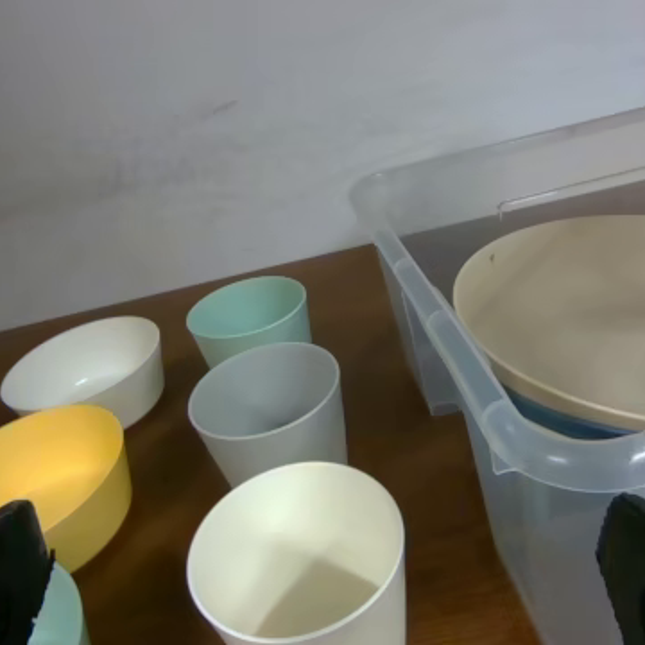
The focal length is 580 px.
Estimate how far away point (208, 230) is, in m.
0.608
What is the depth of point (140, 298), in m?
0.636
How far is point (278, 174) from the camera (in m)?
0.588
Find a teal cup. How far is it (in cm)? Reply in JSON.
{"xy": [249, 314], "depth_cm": 39.9}
